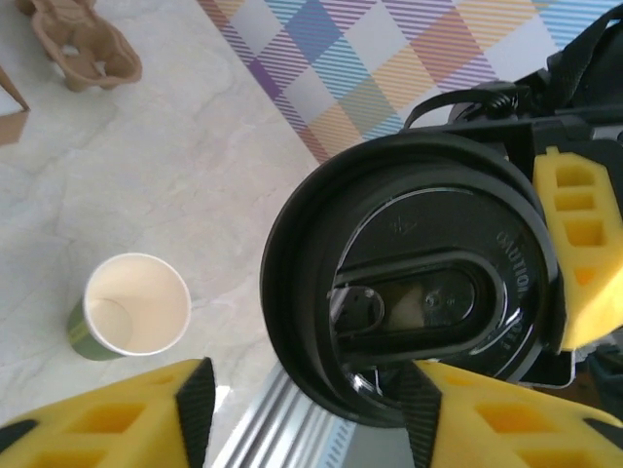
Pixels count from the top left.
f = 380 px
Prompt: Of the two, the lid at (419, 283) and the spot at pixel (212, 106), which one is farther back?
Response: the spot at pixel (212, 106)

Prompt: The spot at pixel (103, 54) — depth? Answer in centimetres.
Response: approximately 50.2cm

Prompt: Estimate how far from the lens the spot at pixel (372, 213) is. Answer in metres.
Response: approximately 0.098m

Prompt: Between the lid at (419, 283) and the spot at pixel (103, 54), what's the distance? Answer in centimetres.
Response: approximately 55.7cm

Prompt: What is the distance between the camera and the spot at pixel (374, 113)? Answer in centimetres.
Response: approximately 76.5cm

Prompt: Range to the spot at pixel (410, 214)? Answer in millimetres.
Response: approximately 101mm

